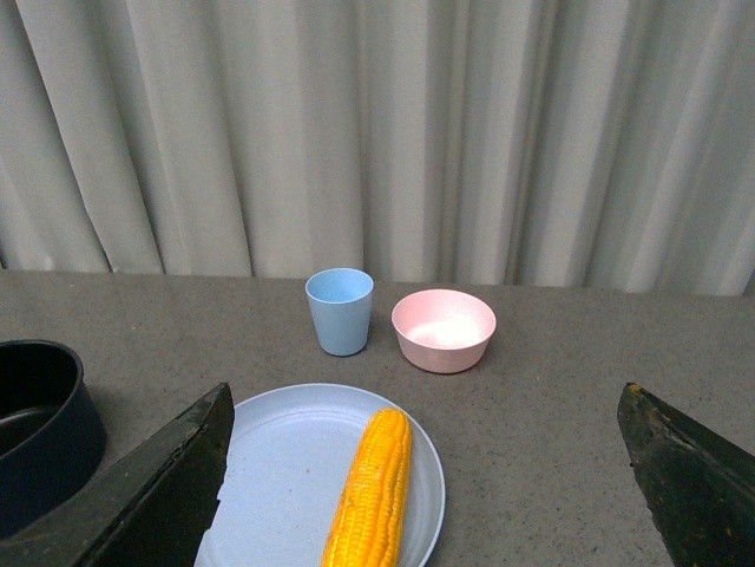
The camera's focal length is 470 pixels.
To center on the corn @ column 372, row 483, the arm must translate left.
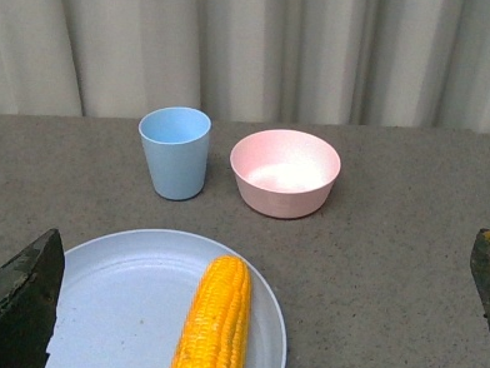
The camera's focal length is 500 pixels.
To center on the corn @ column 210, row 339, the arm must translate left.
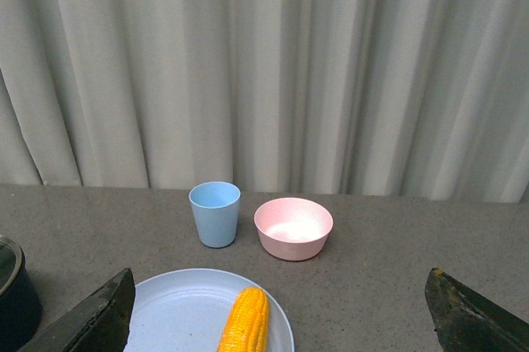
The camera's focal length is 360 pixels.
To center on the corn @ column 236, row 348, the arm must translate left.
